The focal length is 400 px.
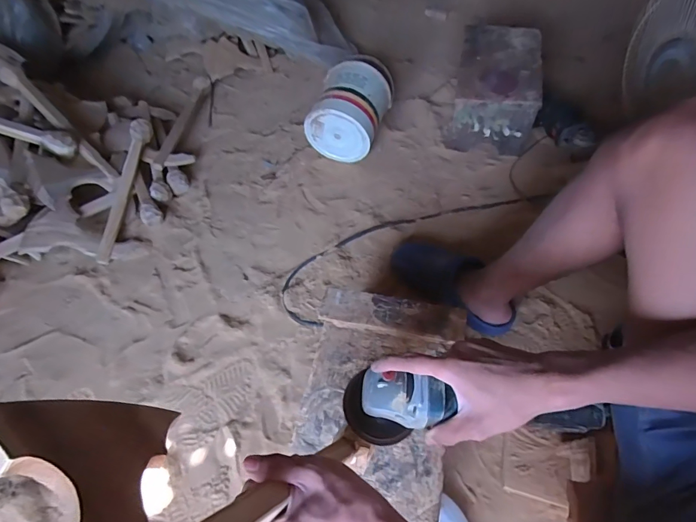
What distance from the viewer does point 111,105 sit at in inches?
43.76

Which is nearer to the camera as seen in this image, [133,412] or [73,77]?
[133,412]

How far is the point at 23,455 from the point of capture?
0.838ft

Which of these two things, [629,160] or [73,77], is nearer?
[629,160]

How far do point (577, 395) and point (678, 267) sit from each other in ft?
0.547

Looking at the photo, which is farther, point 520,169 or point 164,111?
point 164,111

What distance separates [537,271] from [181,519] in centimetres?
69.7

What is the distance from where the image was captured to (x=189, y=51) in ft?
4.063

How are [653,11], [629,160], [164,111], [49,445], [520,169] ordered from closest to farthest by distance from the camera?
[49,445] → [629,160] → [653,11] → [520,169] → [164,111]

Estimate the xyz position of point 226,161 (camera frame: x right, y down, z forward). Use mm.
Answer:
(-336, -275, 1093)

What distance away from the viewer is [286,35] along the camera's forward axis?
43.65 inches

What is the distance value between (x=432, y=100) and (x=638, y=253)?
885mm

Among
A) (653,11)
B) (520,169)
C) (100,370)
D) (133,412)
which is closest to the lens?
(133,412)

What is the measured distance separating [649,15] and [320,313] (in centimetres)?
72.8

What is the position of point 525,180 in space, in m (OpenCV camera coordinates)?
(0.450, -0.204, 1.003)

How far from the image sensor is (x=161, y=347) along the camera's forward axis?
816 millimetres

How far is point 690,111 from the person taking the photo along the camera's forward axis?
372 mm

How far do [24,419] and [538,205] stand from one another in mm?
998

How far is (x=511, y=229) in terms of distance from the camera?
924 millimetres

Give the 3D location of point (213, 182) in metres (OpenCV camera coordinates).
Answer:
(-0.360, -0.209, 1.056)

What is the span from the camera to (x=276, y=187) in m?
1.022

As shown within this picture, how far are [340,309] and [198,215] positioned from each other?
538 mm

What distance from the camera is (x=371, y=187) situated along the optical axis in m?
1.014
